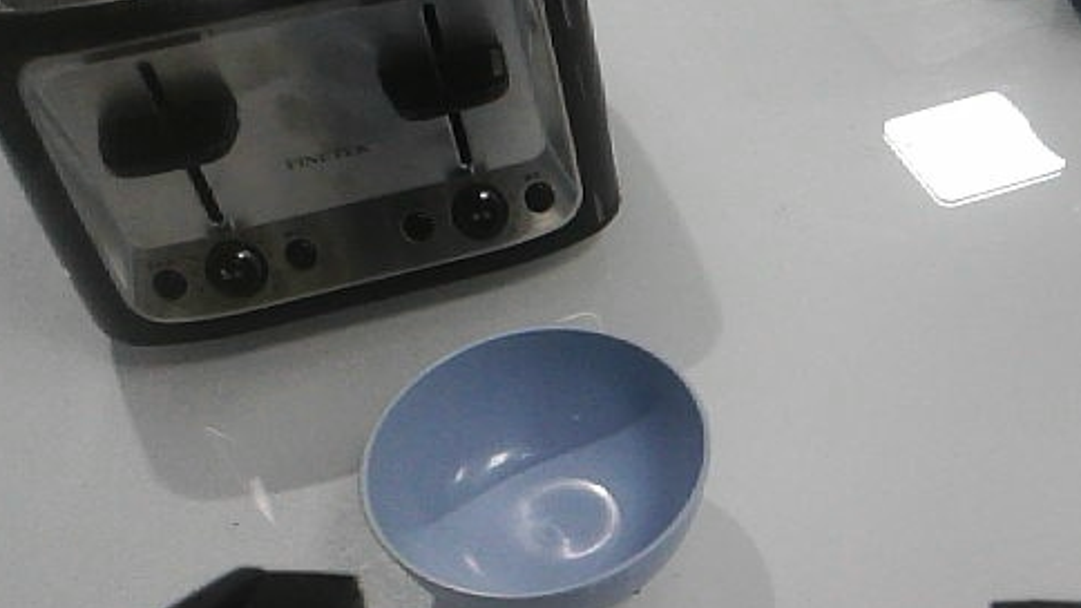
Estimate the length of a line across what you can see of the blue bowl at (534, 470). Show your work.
Physical span: about 13.2 cm
Edge pixels: (366, 451), (702, 484)
Apparent span = sqrt((702 - 366)^2 + (484 - 451)^2) = 338 px
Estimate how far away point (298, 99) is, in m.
0.473
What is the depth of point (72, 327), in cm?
56.6
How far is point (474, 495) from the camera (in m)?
0.465
